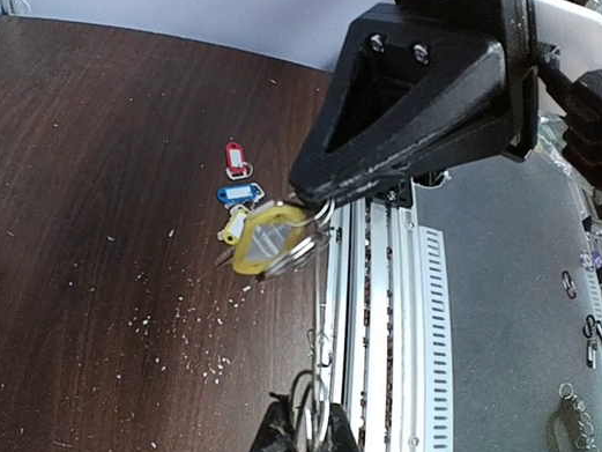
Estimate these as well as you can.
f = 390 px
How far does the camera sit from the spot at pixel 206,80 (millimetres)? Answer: I'd estimate 547 mm.
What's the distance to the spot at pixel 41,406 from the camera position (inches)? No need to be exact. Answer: Its depth is about 11 in.
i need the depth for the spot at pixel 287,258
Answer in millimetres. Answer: Looks like 123 mm.
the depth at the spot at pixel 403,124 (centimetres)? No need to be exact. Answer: Estimated at 11 cm.
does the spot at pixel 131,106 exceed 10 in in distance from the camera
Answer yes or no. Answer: Yes
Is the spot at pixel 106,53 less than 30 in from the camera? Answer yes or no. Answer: Yes
